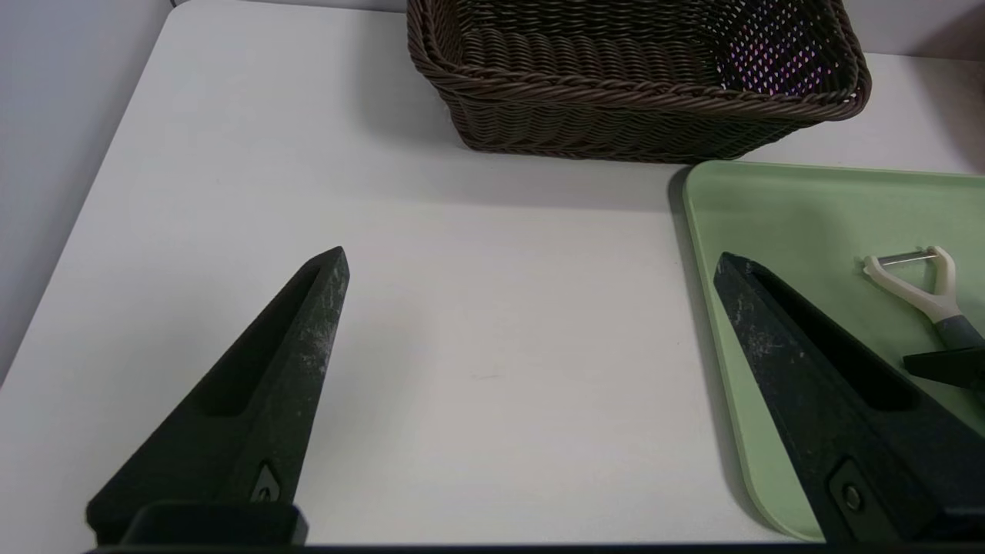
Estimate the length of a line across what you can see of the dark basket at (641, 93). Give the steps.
True size ≈ 27.9 cm
Edge pixels: (430, 81), (870, 81)
Size in the image = 870 - 430 = 440 px
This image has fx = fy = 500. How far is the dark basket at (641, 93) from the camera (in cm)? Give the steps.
Depth = focal length * true size / size in the image = 500 * 27.9 / 440 = 31.7 cm
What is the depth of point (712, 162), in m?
0.382
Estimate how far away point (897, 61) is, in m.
0.491
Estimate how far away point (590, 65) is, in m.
0.423
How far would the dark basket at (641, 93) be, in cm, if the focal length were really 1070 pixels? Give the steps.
Depth = focal length * true size / size in the image = 1070 * 27.9 / 440 = 67.8 cm
